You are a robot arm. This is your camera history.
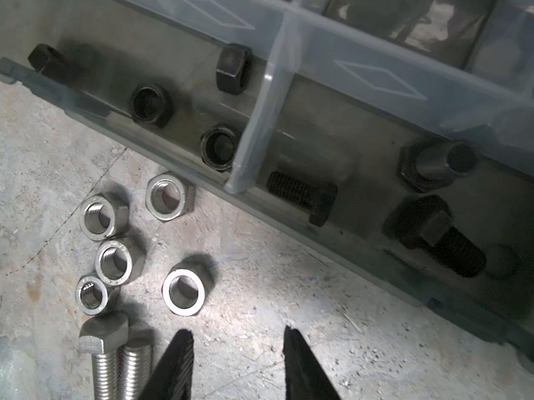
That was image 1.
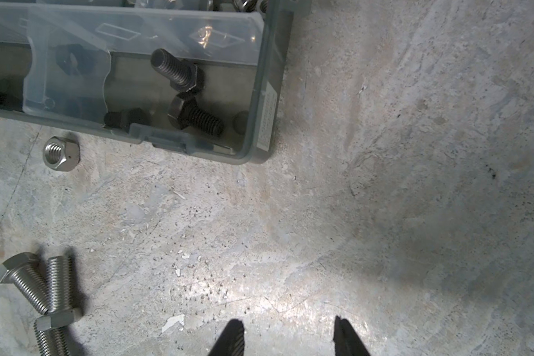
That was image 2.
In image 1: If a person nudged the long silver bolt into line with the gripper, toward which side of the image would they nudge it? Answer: Right.
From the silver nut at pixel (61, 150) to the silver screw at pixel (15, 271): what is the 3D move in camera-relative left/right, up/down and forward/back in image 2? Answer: 3.0 centimetres left; 9.2 centimetres down; 0.7 centimetres back.
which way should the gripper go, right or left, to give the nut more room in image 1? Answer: Right.
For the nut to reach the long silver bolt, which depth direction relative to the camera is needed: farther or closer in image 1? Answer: Closer.
